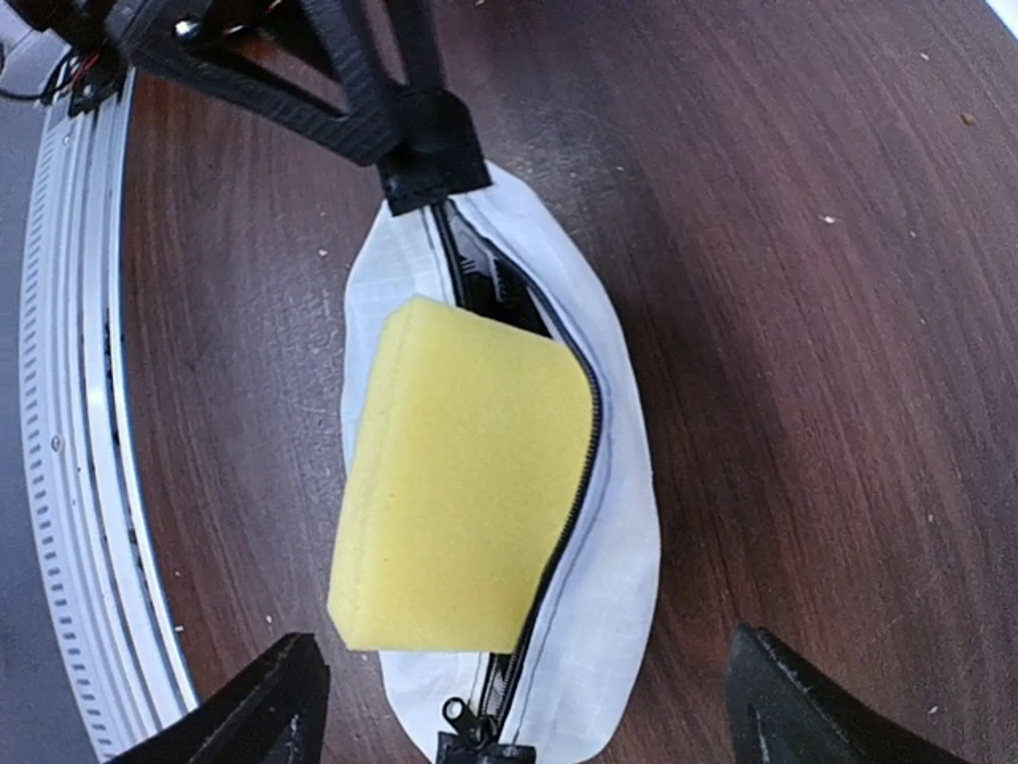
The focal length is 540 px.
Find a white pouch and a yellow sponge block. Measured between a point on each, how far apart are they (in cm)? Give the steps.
White pouch: at (575, 675), depth ≈ 12.8 cm
Yellow sponge block: at (479, 409), depth ≈ 13.3 cm
Gap across the image ≈ 7.5 cm
Depth gap = 13.3 - 12.8 = 0.5 cm
Distance = √(gap across the image² + depth gap²) = √(7.5² + 0.5²) = 7.5 cm
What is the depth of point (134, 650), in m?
0.245
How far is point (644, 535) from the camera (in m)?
0.140
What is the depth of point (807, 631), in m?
0.205
